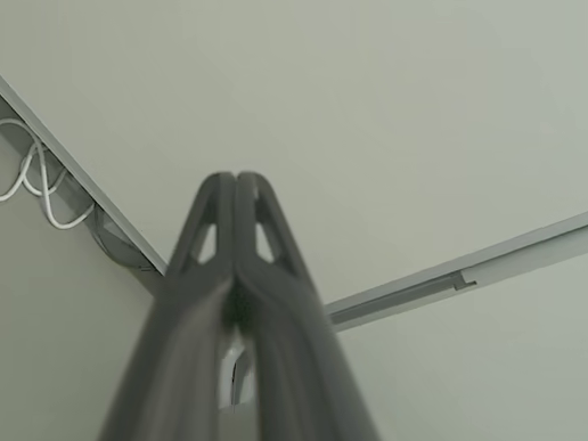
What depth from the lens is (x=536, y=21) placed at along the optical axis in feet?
2.205

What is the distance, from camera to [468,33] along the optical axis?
2.240 feet

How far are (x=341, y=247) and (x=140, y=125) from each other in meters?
0.366

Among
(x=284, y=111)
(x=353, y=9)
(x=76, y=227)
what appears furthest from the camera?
(x=76, y=227)

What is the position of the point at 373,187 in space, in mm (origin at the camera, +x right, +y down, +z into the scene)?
(117, -51, 831)

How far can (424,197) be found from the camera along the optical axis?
0.842m

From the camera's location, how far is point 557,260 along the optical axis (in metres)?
0.914

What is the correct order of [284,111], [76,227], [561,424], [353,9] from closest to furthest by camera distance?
1. [353,9]
2. [284,111]
3. [76,227]
4. [561,424]

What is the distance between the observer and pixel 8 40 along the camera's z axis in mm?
678

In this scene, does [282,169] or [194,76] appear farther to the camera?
[282,169]

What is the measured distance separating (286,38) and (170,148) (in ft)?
0.769

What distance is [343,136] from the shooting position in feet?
2.541

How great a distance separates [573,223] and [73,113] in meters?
0.752

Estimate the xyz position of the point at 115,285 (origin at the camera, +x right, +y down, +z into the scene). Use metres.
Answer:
(-0.291, 0.106, 0.913)

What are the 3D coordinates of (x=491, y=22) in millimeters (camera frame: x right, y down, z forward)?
(242, -243, 674)

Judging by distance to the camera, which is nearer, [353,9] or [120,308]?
[353,9]

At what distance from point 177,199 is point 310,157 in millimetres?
215

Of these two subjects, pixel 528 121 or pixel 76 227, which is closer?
pixel 528 121

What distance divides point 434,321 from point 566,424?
0.405 meters

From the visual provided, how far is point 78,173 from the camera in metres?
0.808

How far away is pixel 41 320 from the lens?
0.742 meters

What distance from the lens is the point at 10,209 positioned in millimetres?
757

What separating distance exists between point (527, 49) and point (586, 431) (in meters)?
0.846
